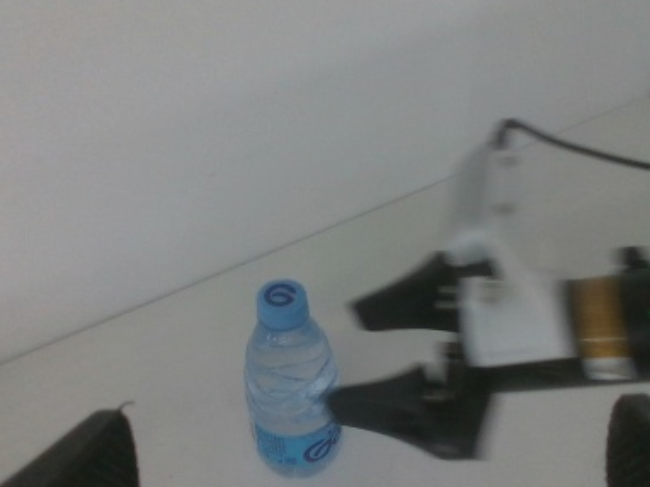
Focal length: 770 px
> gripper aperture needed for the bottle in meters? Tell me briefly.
Probably around 0.060 meters.
